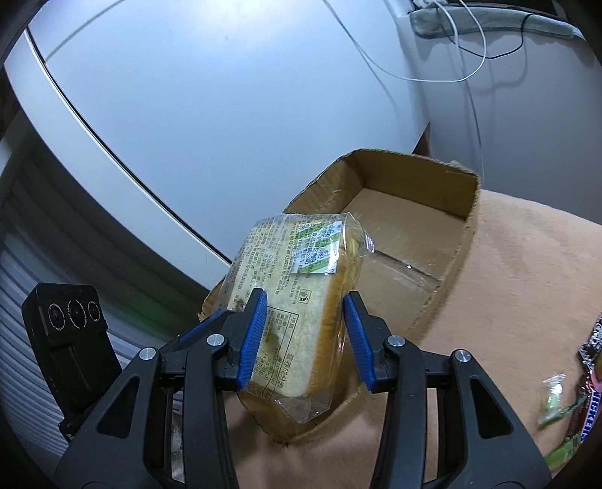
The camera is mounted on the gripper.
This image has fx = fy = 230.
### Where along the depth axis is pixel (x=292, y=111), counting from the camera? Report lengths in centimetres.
Close to 26.5 centimetres.

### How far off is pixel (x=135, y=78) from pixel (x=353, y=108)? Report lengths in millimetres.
My estimate is 315 millimetres.

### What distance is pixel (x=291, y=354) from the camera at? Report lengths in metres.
0.106 metres from the camera.

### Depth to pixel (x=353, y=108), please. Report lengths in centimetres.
Looks like 33.0 centimetres.

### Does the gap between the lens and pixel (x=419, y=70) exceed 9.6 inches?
Yes

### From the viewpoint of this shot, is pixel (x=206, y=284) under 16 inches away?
Yes

